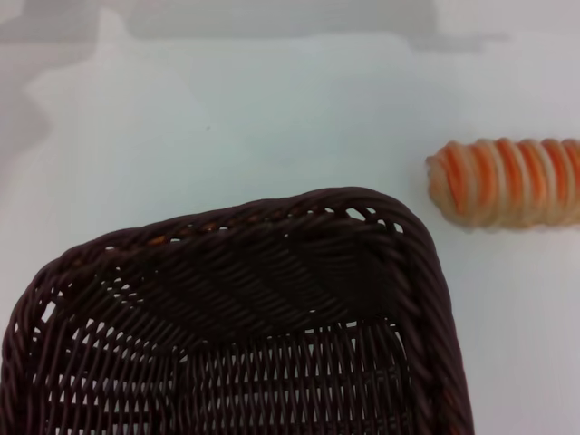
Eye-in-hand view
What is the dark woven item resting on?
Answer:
A white surface
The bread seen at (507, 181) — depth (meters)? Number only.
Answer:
0.366
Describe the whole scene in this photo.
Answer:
A dark brown woven basket sits on a plain white surface, with its near side cut off by the bottom of the photo. To its upper right is a ridged, orange-and-cream striped item that looks like bread, partly out of frame. Soft grey shadows fall across the top of the surface.
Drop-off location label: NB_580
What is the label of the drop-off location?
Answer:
NB_580
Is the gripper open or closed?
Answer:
The gripper's fingers can't be seen in this photo, so there's no way to tell.
